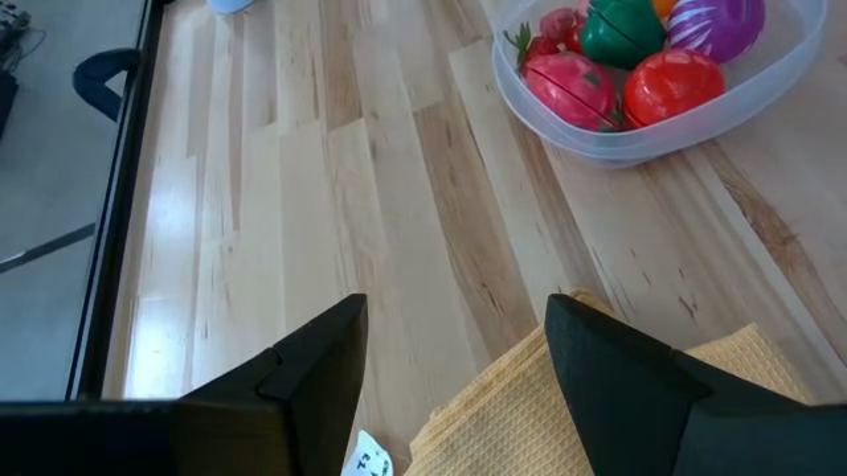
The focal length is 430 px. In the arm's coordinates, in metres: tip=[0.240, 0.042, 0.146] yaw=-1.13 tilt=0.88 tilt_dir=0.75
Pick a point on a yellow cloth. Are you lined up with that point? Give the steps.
Yellow cloth: pixel (500, 431)
Going straight down, the gripper lands at: (535, 386)
Offset right in the image ≈ -0.021 m
Offset up in the image ≈ -0.020 m
Image right, in the arm's axes = (cos(yaw), sin(yaw)) = (cos(-1.13), sin(-1.13)) = (0.427, -0.904)
Image up, in the arm's axes = (-sin(yaw), cos(yaw)) = (0.904, 0.427)
Move = offset right × image right + offset up × image up = -0.021 × (0.427, -0.904) + (-0.020) × (0.904, 0.427) = (-0.027, 0.010) m
Target = tip + move = (0.240, 0.042) + (-0.027, 0.010) = (0.213, 0.052) m
Length of the move = √((-0.027)² + 0.010²) = 0.029 m
Lined up (within 0.02 m)? 0.029 ≥ 0.02, so no
